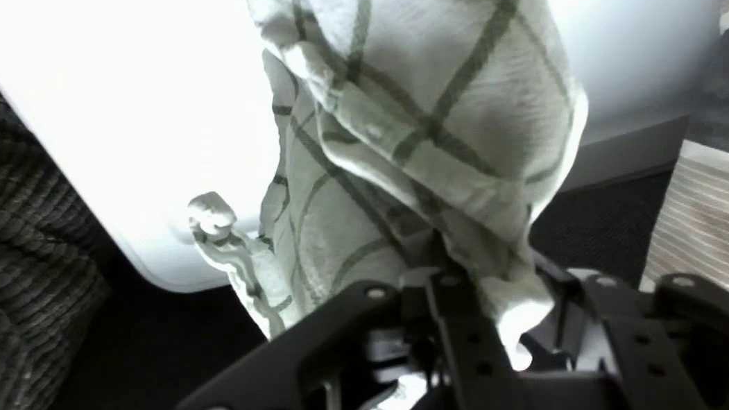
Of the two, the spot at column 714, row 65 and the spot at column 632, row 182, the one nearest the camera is the spot at column 714, row 65.
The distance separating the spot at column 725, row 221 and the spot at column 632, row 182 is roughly 5.2 inches.
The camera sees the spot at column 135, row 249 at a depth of 17.3 inches.
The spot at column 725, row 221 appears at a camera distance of 11.0 inches.
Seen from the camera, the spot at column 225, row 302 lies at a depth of 19.6 inches.
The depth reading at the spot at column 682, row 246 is 11.9 inches.
